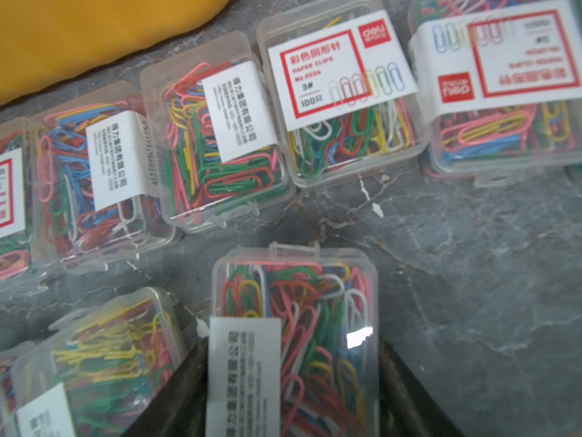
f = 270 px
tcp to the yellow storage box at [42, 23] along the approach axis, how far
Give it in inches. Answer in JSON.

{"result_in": 2.6}

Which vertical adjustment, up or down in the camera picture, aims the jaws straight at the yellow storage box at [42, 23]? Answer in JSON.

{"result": "up"}

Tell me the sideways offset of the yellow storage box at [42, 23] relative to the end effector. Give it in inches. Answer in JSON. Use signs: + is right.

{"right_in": -4.1}

